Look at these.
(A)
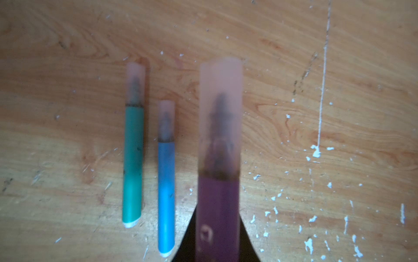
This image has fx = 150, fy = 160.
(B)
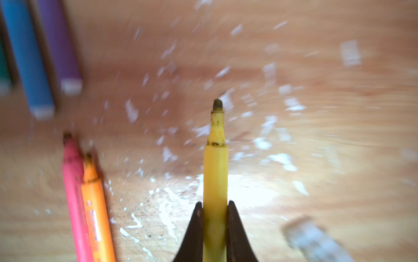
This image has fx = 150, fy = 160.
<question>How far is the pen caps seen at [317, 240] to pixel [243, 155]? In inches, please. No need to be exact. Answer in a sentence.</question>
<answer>The distance of the pen caps seen at [317, 240] from pixel [243, 155] is about 5 in.</answer>
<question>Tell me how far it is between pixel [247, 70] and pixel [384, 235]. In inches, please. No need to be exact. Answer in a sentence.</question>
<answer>Taking depth into account, pixel [247, 70] and pixel [384, 235] are 10 in apart.</answer>
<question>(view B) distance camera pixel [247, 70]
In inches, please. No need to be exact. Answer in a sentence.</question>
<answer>Relative to the camera, pixel [247, 70] sits at a depth of 6 in.</answer>
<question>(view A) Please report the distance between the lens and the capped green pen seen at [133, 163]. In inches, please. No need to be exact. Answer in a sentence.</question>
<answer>From where the picture was taken, the capped green pen seen at [133, 163] is about 5 in away.</answer>
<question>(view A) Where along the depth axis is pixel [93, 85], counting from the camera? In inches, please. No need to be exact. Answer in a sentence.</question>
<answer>From the lens, pixel [93, 85] is about 5 in away.</answer>
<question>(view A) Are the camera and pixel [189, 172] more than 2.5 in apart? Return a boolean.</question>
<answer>true</answer>
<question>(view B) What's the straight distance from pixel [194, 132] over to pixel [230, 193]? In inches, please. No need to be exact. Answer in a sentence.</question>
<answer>The estimated distance from pixel [230, 193] to pixel [194, 132] is 3 in.</answer>
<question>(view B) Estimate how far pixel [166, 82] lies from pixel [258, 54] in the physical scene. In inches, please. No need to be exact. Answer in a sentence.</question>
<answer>distance from pixel [258, 54] to pixel [166, 82] is roughly 4 in</answer>
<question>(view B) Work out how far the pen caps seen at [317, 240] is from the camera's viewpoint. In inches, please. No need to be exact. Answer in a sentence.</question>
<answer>The picture puts the pen caps seen at [317, 240] at a depth of 6 in.</answer>
